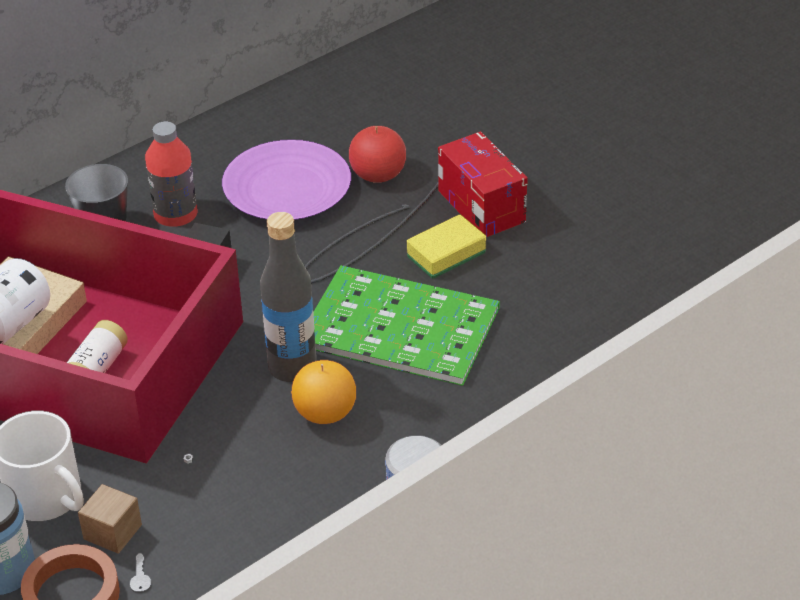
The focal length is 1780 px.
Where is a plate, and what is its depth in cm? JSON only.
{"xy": [286, 179], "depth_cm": 246.1}
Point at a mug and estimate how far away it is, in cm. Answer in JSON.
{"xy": [44, 480], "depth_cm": 197.4}
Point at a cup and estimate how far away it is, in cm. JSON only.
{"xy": [99, 190], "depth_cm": 239.3}
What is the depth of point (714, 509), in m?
2.14
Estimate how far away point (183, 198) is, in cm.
237.1
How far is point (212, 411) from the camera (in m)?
2.14
